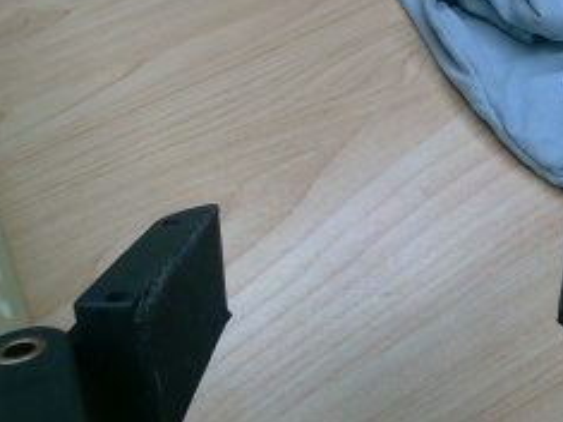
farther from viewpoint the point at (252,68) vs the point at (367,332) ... point at (252,68)
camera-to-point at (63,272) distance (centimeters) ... 19.2
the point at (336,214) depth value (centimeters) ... 19.1
